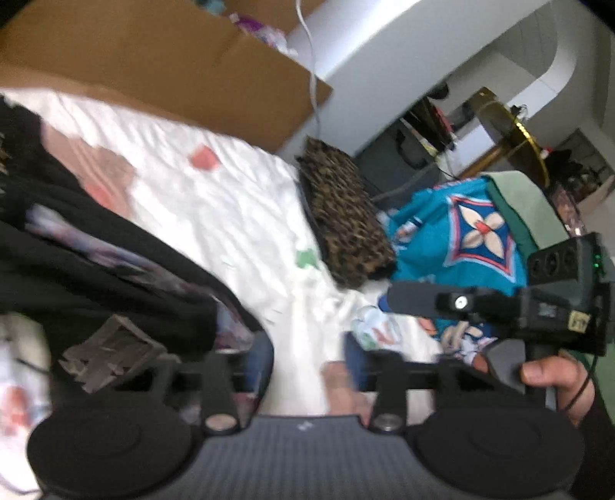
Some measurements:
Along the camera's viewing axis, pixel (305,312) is 16 inches out.
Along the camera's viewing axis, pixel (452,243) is 23 inches out.
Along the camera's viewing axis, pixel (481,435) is 2 inches out.
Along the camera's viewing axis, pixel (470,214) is 22 inches out.
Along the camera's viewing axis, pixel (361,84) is 22 inches out.
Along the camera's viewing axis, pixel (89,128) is 11 inches out.
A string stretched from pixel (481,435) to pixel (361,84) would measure 27 inches.
